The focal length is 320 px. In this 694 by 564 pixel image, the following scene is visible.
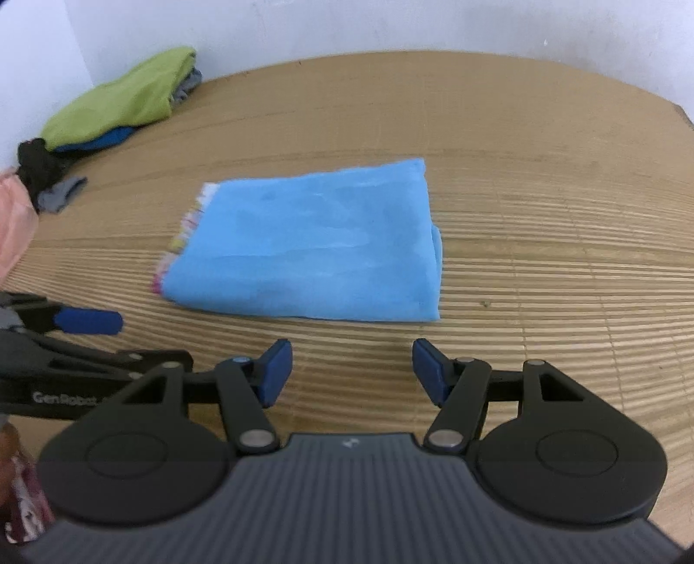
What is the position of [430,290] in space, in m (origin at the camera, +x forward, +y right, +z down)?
(0.160, 0.038, -0.001)

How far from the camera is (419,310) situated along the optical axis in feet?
0.533

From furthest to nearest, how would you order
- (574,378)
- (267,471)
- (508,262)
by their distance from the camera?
(508,262) > (574,378) > (267,471)

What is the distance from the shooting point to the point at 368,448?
0.058m

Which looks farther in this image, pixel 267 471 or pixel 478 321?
pixel 478 321

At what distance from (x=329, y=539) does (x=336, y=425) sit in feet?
0.362

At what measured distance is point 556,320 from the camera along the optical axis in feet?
0.527

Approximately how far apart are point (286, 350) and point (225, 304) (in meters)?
0.079

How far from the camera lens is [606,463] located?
0.142 feet

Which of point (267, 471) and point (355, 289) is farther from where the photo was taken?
point (355, 289)

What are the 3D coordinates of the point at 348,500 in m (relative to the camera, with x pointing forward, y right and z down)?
(0.044, -0.001, 0.034)

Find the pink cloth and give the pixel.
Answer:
(12, 226)

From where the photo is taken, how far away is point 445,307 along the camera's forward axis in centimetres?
17.7

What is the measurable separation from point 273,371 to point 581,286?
0.190m

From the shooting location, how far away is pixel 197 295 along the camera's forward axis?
185 mm

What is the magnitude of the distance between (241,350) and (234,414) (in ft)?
0.374

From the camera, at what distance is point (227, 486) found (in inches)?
1.78

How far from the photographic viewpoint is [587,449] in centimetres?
4.8
